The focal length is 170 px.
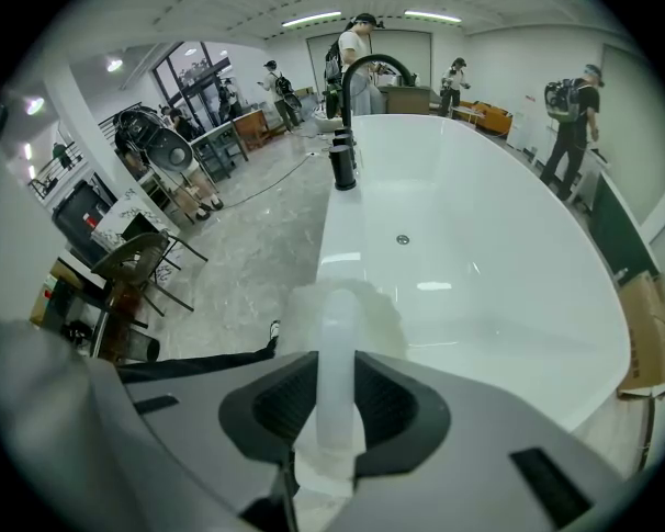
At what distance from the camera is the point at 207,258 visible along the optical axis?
120.6 cm

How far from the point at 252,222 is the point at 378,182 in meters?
1.054

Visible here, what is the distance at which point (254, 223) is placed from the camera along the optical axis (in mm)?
1324

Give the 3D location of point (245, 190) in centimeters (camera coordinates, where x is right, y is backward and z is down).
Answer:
(-104.4, -177.8, -91.1)

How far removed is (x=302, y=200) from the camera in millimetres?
1376

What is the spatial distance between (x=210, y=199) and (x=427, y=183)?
2.198m

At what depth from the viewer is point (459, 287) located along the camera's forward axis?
23.16 inches

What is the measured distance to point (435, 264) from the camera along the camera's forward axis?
2.211 feet

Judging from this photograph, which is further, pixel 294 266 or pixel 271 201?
pixel 271 201

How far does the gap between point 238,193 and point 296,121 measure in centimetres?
311.7

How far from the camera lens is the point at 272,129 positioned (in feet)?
10.662

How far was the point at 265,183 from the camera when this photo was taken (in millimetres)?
1745

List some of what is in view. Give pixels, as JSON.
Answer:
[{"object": "black curved faucet", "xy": [347, 101]}]

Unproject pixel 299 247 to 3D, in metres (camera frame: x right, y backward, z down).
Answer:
(-0.216, -1.059, -0.121)

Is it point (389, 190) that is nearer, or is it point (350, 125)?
point (350, 125)

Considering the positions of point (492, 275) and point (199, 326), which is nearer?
point (492, 275)

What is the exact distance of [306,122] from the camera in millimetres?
3733

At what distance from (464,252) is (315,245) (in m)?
0.834
